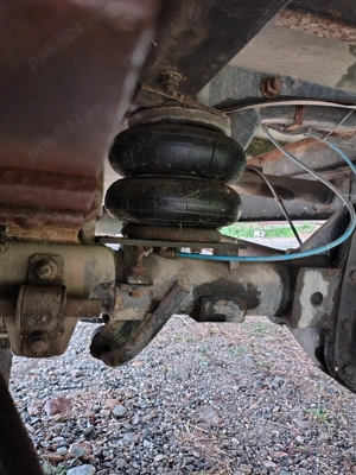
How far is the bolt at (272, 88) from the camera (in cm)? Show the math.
Opposite edges: (259, 87), (282, 87)
Physical size ≈ 3.3 cm
Apparent size = 282 − 259 = 23 px
Focal length ≈ 340 px
Depth = focal length × physical size / apparent size = 340 × 3.3 / 23 = 48.8 cm
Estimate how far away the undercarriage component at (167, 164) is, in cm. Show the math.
Opposite edges: (108, 160), (245, 160)
Physical size ≈ 17.1 cm
Apparent size = 245 − 108 = 137 px
Depth = focal length × physical size / apparent size = 340 × 17.1 / 137 = 42.4 cm
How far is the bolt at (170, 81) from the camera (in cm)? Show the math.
Opposite edges: (172, 70), (172, 95)
Physical size ≈ 2.8 cm
Apparent size = 95 − 70 = 25 px
Depth = focal length × physical size / apparent size = 340 × 2.8 / 25 = 38.1 cm
